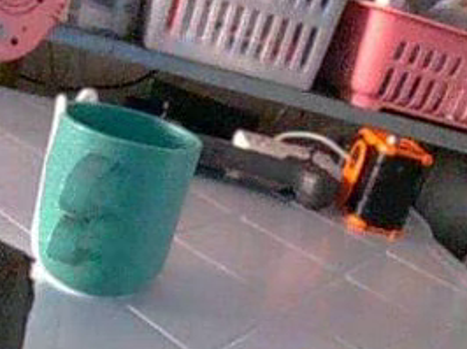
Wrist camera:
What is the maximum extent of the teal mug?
11.3 cm
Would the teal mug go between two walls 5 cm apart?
no
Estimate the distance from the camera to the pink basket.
87.3 cm
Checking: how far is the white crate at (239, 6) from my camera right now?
82.8 cm
